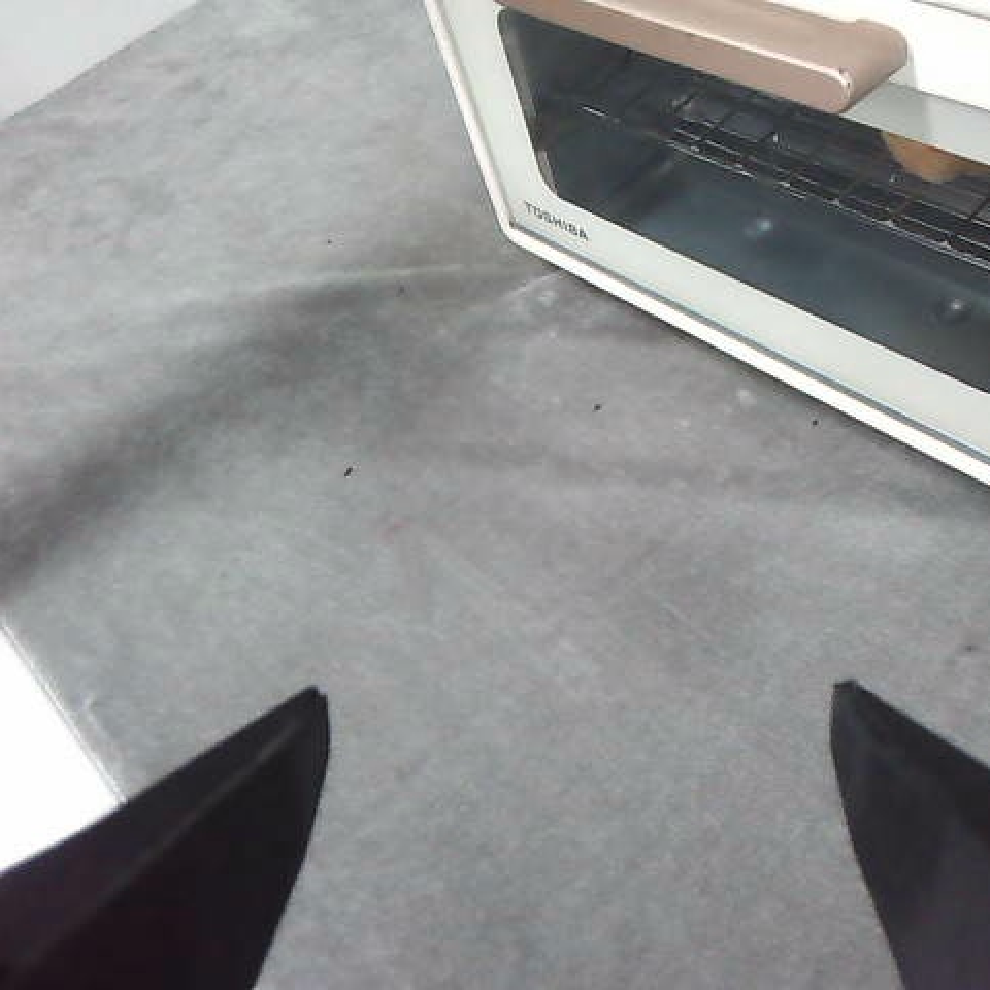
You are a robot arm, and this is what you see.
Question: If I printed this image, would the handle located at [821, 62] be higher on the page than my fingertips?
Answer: Yes.

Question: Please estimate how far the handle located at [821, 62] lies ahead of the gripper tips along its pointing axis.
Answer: 148 mm ahead.

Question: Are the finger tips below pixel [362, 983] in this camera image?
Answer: No.

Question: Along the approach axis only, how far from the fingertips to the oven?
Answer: The oven: 326 mm.

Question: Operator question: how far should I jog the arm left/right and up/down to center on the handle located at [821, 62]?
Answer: 60 mm to the right and 87 mm up.

